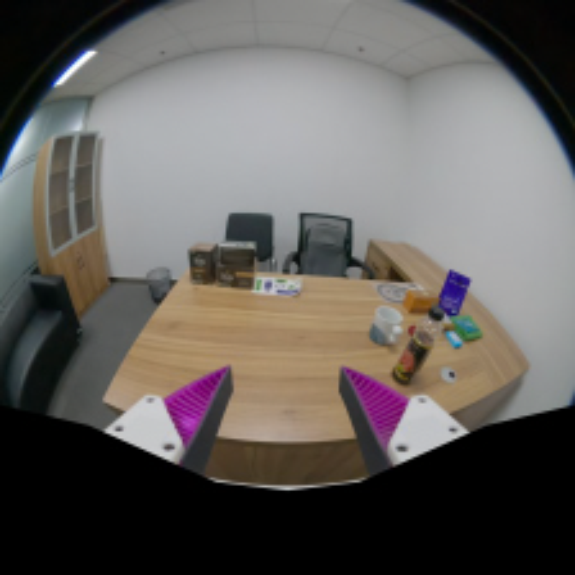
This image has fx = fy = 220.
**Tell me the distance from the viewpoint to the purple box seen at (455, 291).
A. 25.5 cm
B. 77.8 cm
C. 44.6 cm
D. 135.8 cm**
B.

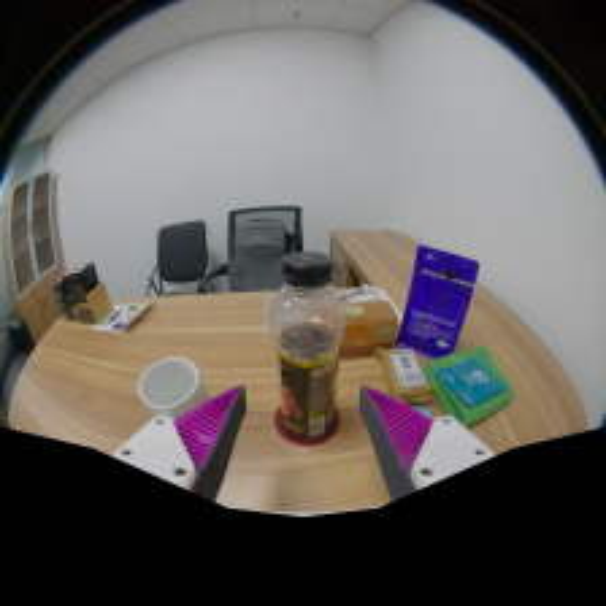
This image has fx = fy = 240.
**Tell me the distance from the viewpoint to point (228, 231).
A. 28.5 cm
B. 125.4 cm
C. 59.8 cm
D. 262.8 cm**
B.

